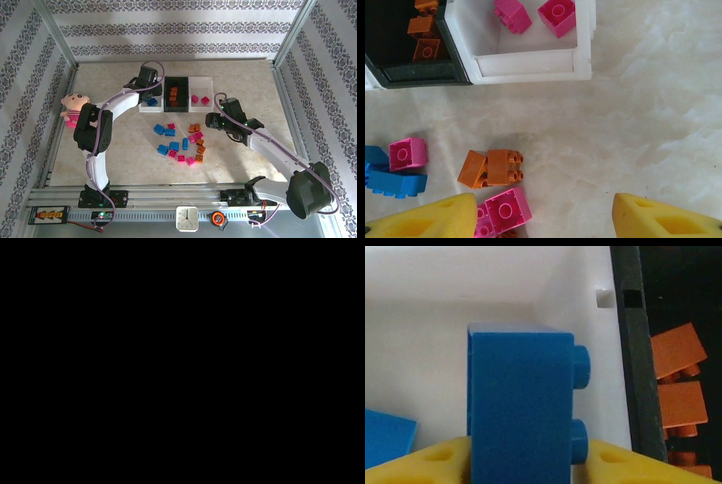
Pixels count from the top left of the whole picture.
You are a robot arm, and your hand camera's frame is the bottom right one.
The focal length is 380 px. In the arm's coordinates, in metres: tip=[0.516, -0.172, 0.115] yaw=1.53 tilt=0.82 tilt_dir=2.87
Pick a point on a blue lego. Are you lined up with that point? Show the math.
Blue lego: pixel (520, 394)
Spot straight below the gripper: (526, 457)
Gap right in the image: about -0.008 m
Gap up in the image: about 0.012 m
Image right, in the arm's axes = (cos(yaw), sin(yaw)) = (cos(1.53), sin(1.53)) = (0.041, 0.999)
Image up, in the arm's axes = (-sin(yaw), cos(yaw)) = (-0.999, 0.041)
Move = gap right * image right + gap up * image up = -0.008 * (0.041, 0.999) + 0.012 * (-0.999, 0.041) = (-0.012, -0.008) m
Goal = tip + move = (0.516, -0.172) + (-0.012, -0.008) = (0.504, -0.180) m
Distance to move = sqrt((-0.012)^2 + (-0.008)^2) = 0.014 m
Lined up (within 0.02 m)? 0.014 < 0.02, so yes
